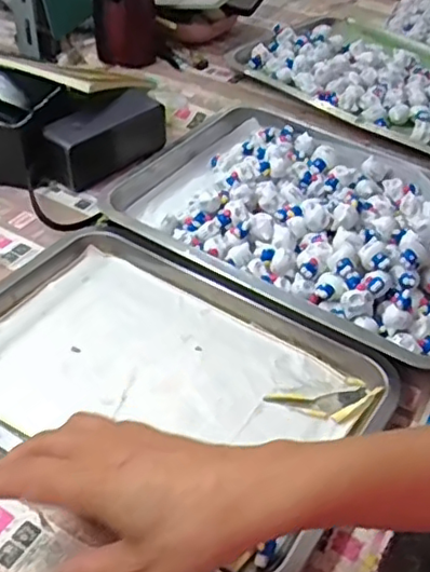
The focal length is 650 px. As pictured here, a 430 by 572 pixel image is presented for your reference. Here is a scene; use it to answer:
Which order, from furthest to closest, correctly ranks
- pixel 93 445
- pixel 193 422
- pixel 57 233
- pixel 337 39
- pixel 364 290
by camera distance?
1. pixel 337 39
2. pixel 57 233
3. pixel 364 290
4. pixel 193 422
5. pixel 93 445

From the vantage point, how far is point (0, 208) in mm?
632

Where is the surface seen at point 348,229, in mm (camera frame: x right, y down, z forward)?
(117, -49, 558)

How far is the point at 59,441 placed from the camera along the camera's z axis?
33.7 centimetres

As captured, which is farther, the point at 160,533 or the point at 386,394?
the point at 386,394

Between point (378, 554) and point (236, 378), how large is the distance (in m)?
0.159

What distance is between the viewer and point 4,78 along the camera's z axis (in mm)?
678

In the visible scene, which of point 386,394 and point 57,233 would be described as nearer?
point 386,394

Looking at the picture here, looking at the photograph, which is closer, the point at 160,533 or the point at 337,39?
the point at 160,533

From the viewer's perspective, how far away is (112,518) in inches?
11.66

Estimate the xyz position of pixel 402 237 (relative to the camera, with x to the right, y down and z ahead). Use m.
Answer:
(0.159, -0.041, 0.538)

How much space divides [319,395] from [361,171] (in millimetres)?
274

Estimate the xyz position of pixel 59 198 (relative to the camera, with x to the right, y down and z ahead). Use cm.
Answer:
(-15.1, -8.6, 64.9)

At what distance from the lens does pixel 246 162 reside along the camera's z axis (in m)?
0.654

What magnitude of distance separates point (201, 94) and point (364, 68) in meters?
0.198

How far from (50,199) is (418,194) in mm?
362

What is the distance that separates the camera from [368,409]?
0.467m

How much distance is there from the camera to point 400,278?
0.521 m

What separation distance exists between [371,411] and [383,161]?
11.37 inches

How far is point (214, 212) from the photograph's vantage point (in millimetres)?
591

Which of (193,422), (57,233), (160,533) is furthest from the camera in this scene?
(57,233)

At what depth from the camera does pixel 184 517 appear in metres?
0.286
